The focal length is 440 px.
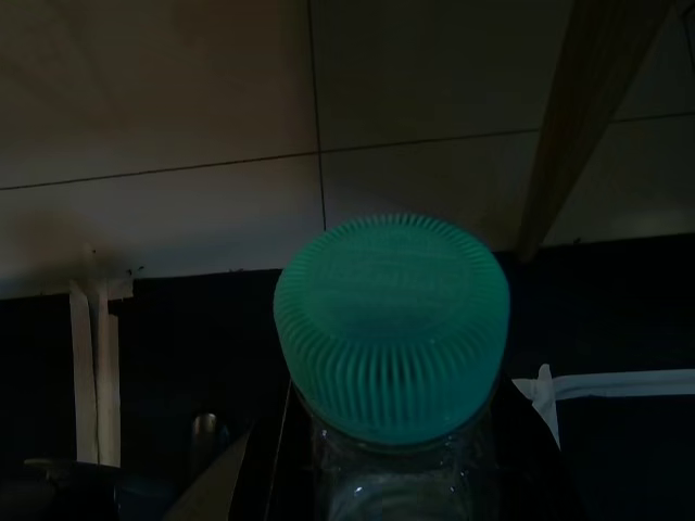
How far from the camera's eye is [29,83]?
80.3 cm

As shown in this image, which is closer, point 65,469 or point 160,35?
point 65,469

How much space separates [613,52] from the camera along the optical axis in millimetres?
236

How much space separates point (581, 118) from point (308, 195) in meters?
0.421

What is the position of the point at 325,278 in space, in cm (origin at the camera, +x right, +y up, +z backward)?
(-0.4, -0.3, -7.2)

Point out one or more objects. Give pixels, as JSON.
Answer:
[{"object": "ribbed green lid", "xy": [391, 320]}, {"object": "jar", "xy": [391, 357]}]

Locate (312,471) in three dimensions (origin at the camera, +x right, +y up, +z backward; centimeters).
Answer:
(-0.6, -3.4, -6.9)

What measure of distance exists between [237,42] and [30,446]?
72.2 cm

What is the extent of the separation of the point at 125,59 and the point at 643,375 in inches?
38.66

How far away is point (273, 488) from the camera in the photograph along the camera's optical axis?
0.066 metres

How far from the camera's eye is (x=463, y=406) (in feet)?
0.208

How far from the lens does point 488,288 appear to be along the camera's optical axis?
0.071 meters

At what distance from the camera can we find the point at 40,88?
0.800 m

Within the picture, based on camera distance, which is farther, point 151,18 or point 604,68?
point 151,18

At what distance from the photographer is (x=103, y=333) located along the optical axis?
2.120 ft

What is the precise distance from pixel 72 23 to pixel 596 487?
3.773 ft

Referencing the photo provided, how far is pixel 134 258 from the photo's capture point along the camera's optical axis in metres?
0.660

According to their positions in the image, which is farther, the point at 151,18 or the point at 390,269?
the point at 151,18
